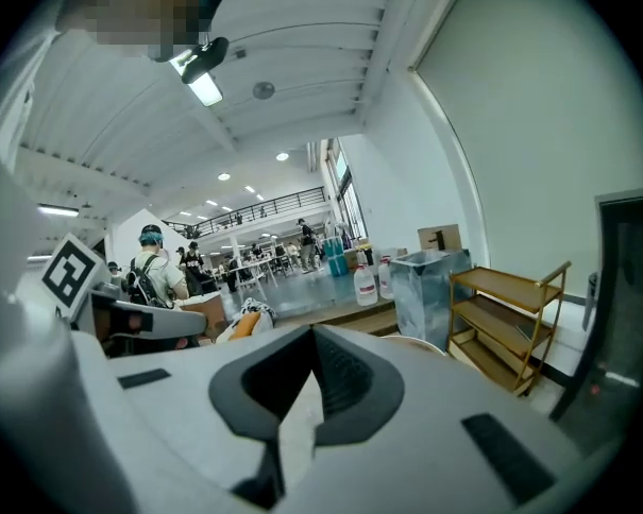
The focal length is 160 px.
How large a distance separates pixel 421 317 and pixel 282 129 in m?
2.788

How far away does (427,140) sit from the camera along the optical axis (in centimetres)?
107.1

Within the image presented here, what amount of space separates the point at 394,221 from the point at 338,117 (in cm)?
179.7

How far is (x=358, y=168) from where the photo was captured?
274.2 centimetres

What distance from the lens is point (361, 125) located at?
77.99 inches

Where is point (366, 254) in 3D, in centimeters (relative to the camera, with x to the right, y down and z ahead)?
(66.9, -3.7, 236.5)

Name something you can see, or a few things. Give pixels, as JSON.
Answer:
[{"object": "light wooden shelf rack", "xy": [504, 322]}]

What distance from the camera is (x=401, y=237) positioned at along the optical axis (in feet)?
6.796

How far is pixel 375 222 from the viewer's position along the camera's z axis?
2763mm

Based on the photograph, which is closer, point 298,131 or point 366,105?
point 366,105

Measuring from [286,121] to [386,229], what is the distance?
222.6 cm

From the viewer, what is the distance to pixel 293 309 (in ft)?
7.173

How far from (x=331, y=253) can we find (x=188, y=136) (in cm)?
317.4

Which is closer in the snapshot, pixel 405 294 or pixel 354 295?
pixel 405 294

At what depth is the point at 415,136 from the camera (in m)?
1.186

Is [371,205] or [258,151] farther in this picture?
[371,205]

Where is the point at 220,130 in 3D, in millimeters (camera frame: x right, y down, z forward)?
(-1207, -1511, 1384)

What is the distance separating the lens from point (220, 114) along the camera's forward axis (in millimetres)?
1236
